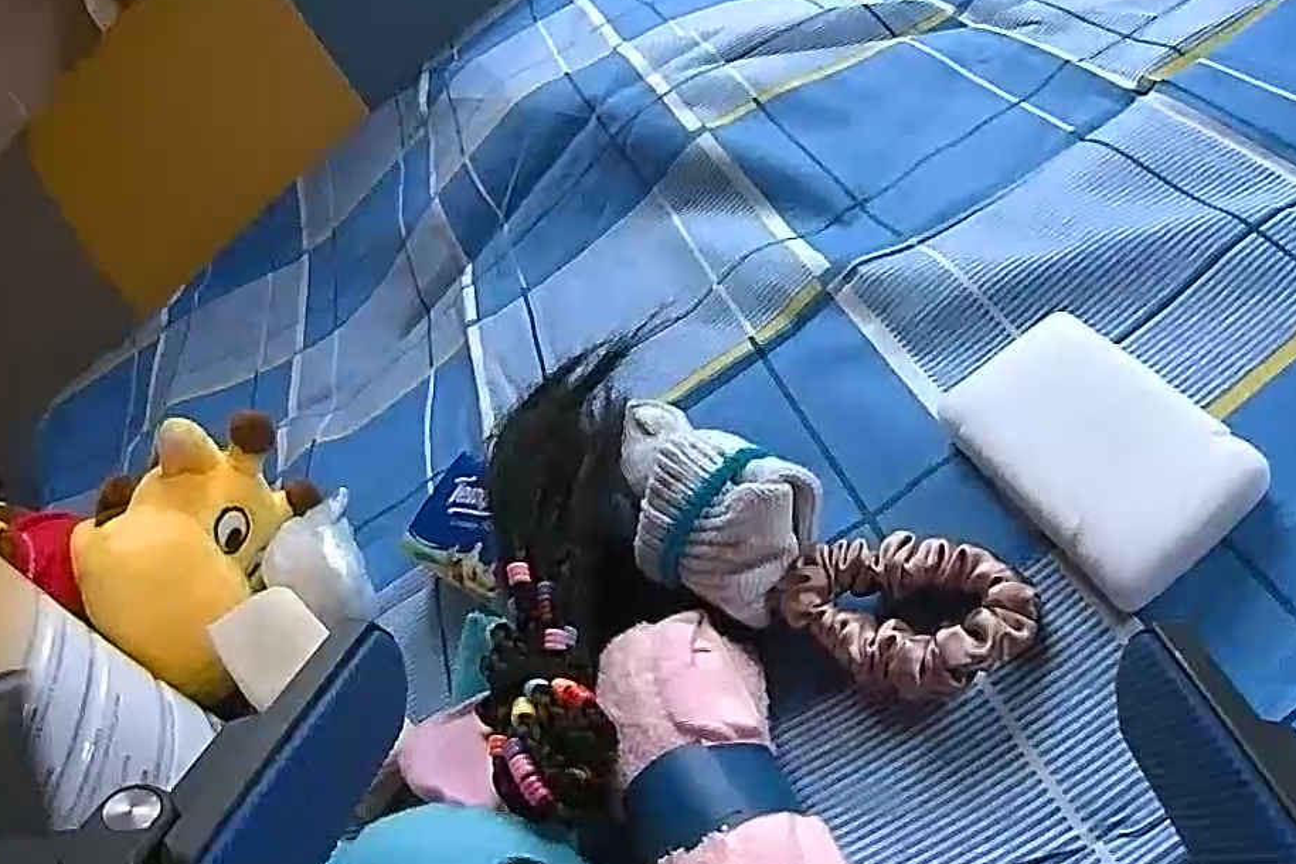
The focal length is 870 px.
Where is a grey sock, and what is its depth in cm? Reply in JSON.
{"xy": [721, 512], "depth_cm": 25.6}
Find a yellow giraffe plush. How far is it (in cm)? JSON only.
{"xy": [184, 538], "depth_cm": 33.1}
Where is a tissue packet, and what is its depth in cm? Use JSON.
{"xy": [452, 512], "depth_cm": 33.9}
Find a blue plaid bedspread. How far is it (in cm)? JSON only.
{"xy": [1274, 170], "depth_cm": 29.2}
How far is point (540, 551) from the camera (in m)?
0.26
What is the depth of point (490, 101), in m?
0.59
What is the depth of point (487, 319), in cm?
48.6
